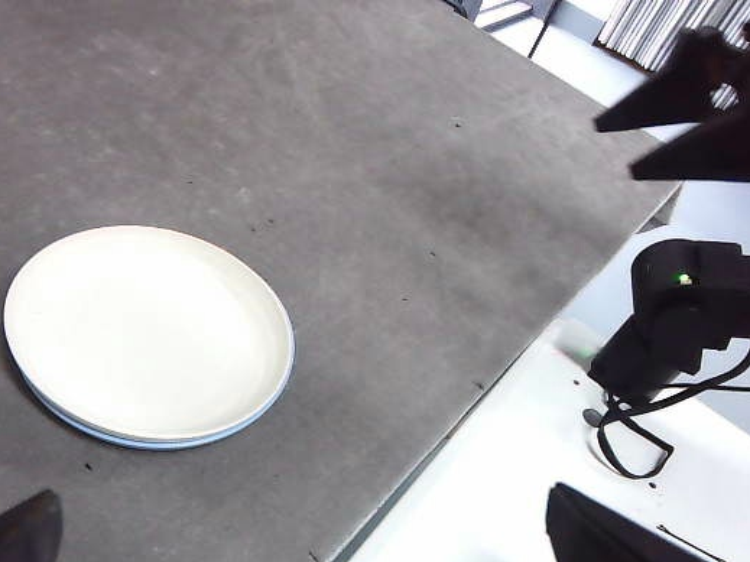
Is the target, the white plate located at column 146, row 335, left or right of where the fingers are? Left
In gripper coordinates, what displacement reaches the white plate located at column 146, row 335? 123 mm to the left, 96 mm down and 367 mm forward
